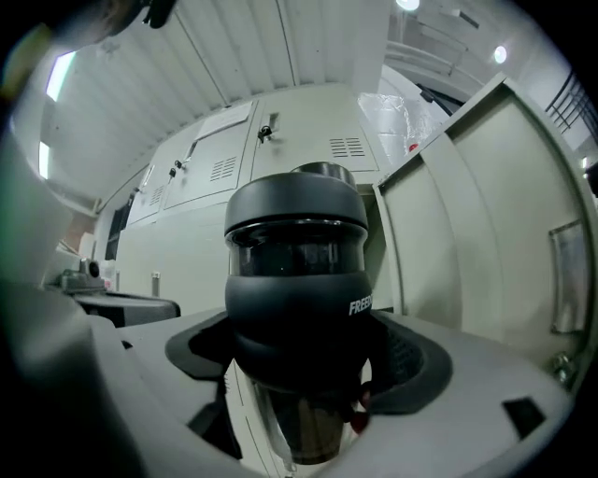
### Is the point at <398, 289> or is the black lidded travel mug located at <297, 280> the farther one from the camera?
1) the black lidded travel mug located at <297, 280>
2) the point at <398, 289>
2

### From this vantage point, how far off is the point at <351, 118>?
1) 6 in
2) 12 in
2

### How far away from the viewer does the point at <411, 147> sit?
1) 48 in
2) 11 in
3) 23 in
2

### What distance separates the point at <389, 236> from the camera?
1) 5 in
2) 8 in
2

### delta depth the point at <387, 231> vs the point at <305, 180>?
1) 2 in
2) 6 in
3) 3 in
2

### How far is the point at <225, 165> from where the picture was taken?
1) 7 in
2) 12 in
2

